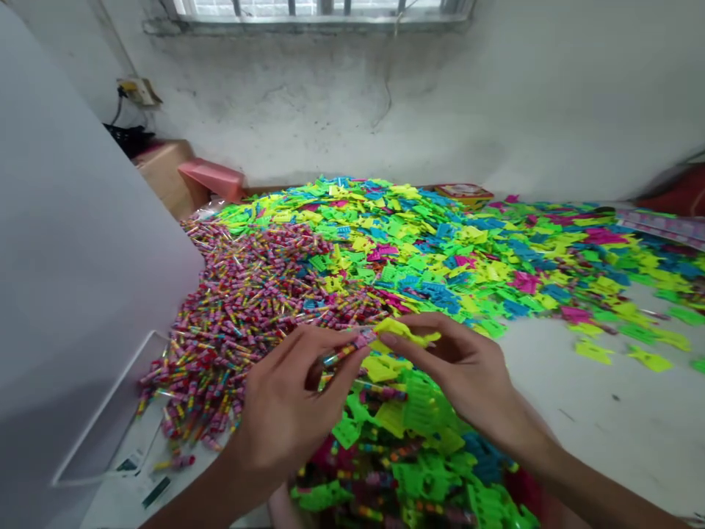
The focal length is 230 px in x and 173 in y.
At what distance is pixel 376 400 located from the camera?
0.278 metres

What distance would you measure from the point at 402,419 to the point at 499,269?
0.606 m

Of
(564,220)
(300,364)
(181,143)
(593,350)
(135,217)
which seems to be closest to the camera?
(300,364)

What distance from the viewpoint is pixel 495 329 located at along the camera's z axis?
59.1cm

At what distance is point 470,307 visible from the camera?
59.2cm

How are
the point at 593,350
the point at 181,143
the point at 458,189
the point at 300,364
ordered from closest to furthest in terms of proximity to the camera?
the point at 300,364, the point at 593,350, the point at 181,143, the point at 458,189

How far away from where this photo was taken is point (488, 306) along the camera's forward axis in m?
0.635

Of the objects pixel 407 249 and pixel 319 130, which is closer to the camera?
pixel 407 249

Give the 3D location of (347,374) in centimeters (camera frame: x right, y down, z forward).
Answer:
(-0.5, 11.3, 18.3)

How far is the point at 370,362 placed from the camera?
1.000 ft

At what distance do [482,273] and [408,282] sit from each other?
0.211 meters

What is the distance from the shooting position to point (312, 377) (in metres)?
0.201

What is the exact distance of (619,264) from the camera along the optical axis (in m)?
0.817

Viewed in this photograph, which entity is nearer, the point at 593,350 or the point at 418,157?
the point at 593,350

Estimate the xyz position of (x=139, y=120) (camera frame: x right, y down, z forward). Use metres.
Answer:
(-0.758, -0.683, 0.710)

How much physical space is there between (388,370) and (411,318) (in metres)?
0.126

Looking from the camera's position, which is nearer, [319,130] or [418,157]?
[319,130]

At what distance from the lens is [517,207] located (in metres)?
1.219

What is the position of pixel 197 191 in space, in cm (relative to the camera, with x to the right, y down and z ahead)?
(-61.6, -38.7, 83.2)

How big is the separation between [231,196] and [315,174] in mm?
396

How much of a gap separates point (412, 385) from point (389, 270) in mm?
376

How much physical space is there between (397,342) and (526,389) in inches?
17.21

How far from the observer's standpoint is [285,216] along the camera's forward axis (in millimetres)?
658
